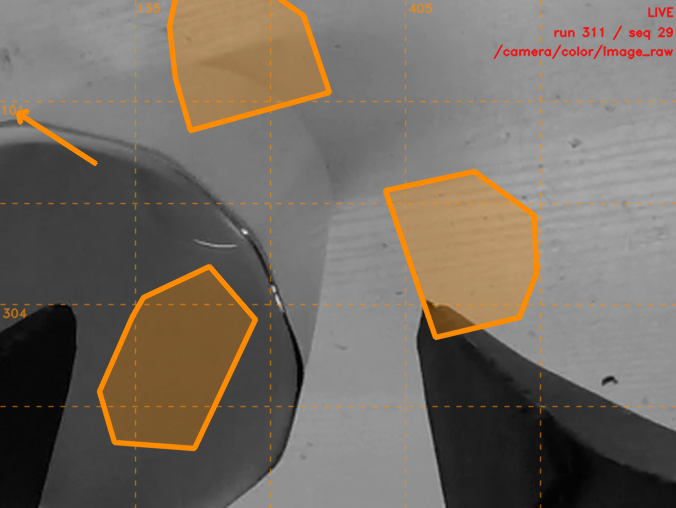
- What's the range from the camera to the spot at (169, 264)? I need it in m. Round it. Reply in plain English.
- Estimated at 0.21 m.
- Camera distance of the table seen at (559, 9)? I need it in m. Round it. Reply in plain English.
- 0.20 m, roughly.
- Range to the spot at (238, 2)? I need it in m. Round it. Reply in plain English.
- Close to 0.21 m.
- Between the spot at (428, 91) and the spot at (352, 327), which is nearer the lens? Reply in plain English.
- The spot at (428, 91), I think.
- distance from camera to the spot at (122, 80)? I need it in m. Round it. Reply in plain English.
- Estimated at 0.22 m.
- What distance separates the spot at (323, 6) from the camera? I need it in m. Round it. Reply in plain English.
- 0.20 m or so.
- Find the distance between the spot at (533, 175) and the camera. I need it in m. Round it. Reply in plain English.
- Estimated at 0.22 m.
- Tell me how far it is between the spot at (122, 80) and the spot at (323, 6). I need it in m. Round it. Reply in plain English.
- Around 0.07 m.
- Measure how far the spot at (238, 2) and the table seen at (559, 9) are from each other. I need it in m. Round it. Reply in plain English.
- 0.09 m
